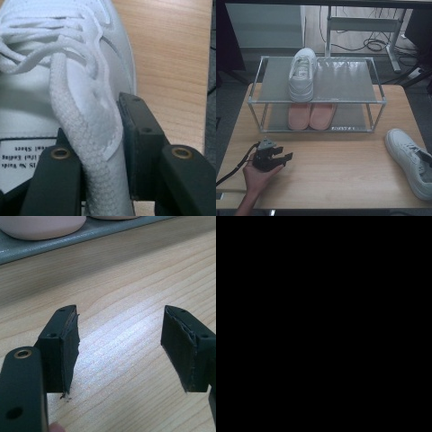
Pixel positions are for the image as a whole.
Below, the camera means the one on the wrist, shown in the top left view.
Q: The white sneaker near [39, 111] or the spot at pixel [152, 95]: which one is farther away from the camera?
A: the spot at pixel [152, 95]
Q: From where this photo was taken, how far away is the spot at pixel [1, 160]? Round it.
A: 10cm
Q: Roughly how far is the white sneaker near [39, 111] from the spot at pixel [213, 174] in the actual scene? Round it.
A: 8cm
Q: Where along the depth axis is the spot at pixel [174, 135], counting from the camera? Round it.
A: 18cm
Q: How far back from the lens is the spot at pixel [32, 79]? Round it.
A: 12cm
